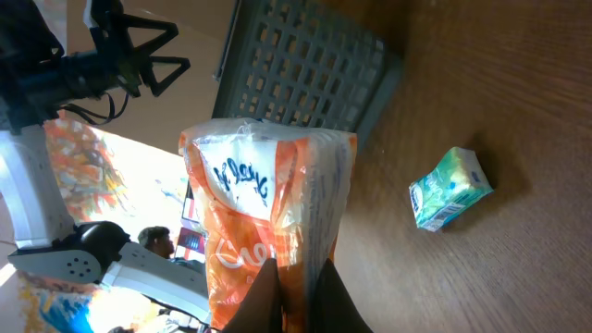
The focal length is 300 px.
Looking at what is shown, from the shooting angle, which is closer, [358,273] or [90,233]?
[358,273]

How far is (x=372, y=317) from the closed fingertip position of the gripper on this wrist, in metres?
0.333

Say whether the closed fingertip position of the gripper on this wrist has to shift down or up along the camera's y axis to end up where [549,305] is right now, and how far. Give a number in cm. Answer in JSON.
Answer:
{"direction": "down", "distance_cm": 5.6}

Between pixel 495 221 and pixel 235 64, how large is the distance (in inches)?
14.97

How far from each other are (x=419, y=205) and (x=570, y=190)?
0.119 meters

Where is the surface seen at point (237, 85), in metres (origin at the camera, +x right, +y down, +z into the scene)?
(-0.087, -0.124, 0.467)

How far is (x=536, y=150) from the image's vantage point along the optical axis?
233 mm

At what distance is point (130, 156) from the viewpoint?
2.676 metres

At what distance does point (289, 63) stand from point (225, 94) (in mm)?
111

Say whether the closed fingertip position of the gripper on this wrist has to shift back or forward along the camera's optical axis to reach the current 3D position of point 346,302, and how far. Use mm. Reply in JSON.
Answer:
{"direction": "back", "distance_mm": 28}

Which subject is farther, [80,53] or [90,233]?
[90,233]

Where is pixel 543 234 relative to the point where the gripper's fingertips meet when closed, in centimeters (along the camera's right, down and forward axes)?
(17.7, 1.4, 11.5)

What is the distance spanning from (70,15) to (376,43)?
86.5cm

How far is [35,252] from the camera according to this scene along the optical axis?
44.6 cm

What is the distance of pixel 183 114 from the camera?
978 mm

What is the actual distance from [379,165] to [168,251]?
0.413 m

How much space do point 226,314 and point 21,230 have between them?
1.643ft

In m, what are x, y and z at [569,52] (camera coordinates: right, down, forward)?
(0.216, -0.089, 0.233)

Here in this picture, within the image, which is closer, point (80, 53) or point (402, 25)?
point (80, 53)

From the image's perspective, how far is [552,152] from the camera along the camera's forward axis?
22.1 centimetres

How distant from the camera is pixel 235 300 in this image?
110 mm

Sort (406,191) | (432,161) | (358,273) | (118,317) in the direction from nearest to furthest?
(432,161)
(406,191)
(358,273)
(118,317)

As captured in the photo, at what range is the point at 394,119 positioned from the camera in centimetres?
47.7

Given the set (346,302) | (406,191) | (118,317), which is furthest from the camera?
(118,317)

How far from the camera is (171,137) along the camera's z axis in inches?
39.74

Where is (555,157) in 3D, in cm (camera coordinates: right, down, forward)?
(19.3, -0.6, 21.9)

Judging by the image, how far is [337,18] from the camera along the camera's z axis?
0.459 m
